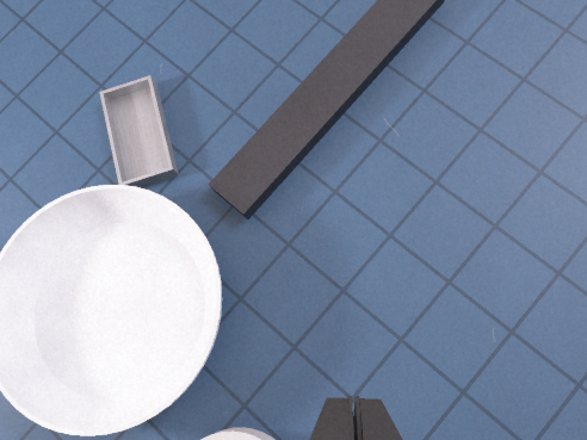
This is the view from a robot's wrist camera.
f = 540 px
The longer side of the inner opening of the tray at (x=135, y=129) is 6.0 centimeters.
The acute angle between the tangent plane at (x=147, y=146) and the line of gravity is 90 deg.
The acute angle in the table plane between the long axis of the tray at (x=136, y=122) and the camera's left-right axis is 74 deg.
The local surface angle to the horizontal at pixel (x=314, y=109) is 0 deg.
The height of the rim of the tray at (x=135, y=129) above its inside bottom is 0.8 centimeters.
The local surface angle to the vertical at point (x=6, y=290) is 25 deg.
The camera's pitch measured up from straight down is 17 deg.
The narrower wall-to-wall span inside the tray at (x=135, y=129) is 2.9 centimeters.
